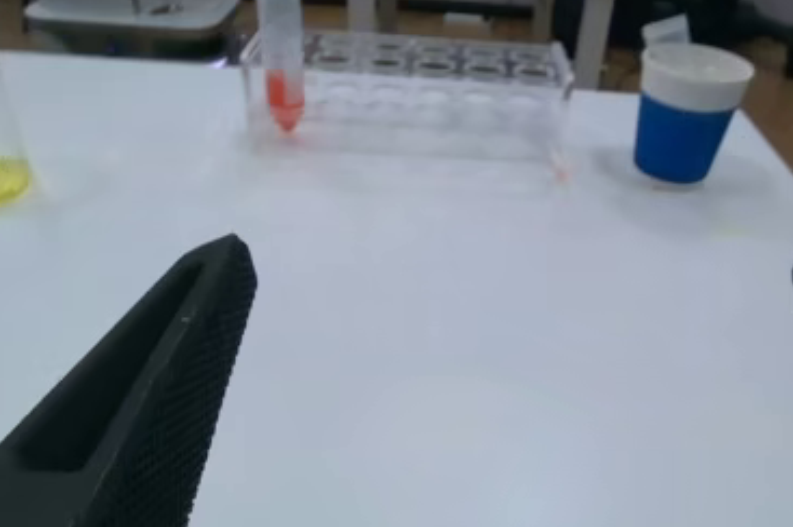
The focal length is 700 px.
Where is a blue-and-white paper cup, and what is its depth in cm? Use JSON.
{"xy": [696, 89], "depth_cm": 48.0}
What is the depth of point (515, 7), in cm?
347.1
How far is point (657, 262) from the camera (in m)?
0.459
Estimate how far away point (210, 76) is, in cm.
64.8
